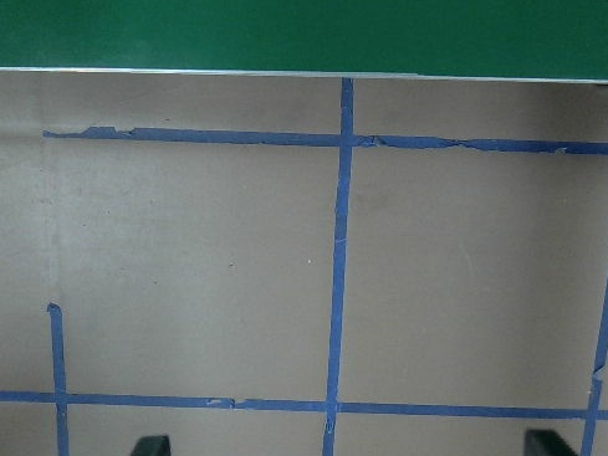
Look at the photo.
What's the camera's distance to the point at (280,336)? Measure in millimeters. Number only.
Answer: 507
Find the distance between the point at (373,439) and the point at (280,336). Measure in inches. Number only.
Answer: 5.2
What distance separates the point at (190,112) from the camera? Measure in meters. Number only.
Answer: 0.468
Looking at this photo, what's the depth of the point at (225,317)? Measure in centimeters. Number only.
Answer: 50.4
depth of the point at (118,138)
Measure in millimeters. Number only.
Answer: 473
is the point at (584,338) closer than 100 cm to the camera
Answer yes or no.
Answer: yes
